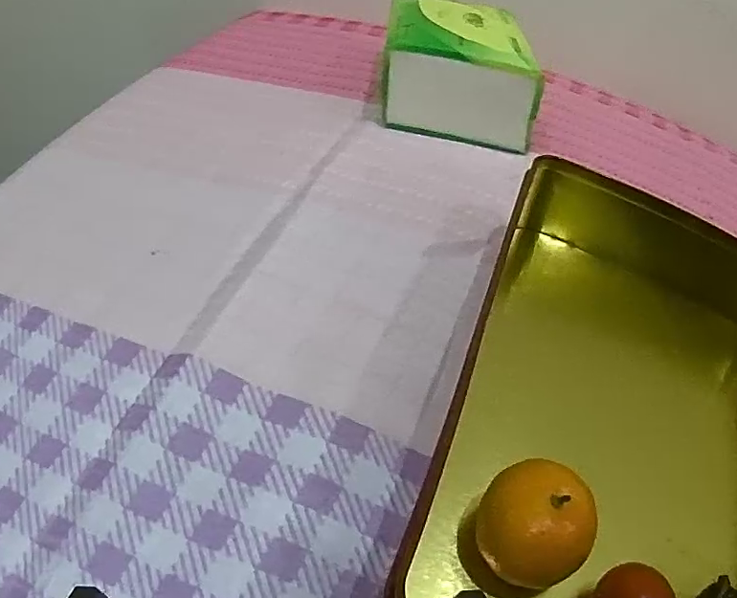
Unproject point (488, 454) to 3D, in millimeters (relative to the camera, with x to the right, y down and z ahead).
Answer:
(46, 56, 213)

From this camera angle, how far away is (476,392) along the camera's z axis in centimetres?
23.2

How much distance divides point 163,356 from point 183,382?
0.017 metres

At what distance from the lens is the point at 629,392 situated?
24.5 cm

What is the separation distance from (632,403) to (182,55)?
1.376 ft

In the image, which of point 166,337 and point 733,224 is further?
point 733,224

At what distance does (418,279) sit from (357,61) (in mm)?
258

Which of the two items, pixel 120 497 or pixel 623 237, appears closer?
pixel 120 497

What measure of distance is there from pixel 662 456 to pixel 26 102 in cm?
85.9

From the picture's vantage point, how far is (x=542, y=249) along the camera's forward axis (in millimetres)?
304

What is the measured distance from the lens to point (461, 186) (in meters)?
0.337

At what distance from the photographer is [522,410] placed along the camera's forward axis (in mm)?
229

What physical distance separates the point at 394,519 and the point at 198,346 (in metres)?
0.106

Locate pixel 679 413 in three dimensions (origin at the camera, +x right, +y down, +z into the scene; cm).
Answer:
(14.4, 4.4, 24.1)

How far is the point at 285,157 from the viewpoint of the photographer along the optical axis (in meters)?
0.341

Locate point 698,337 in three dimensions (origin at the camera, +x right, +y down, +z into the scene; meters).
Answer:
(0.175, 0.010, 0.279)

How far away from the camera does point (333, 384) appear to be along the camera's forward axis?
0.746ft

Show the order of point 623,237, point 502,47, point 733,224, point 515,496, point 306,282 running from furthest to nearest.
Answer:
1. point 733,224
2. point 502,47
3. point 623,237
4. point 306,282
5. point 515,496

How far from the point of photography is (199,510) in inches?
7.25

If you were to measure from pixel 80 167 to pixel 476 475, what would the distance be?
283mm

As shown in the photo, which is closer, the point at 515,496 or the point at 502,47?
the point at 515,496

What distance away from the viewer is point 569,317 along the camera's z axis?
0.891 ft

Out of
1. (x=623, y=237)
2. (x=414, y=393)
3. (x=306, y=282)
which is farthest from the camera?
(x=623, y=237)
